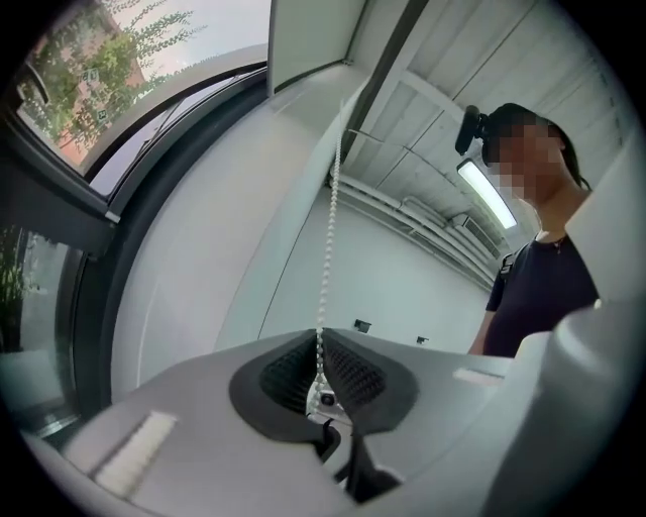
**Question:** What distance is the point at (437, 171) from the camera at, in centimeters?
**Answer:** 138.3

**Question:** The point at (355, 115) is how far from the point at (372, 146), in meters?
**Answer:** 0.434

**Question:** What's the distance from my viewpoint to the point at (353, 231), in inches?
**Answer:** 82.0

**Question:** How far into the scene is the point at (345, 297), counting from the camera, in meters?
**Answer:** 1.863

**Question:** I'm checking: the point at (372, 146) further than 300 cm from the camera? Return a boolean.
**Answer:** False

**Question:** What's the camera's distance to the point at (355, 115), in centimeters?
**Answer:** 115.3

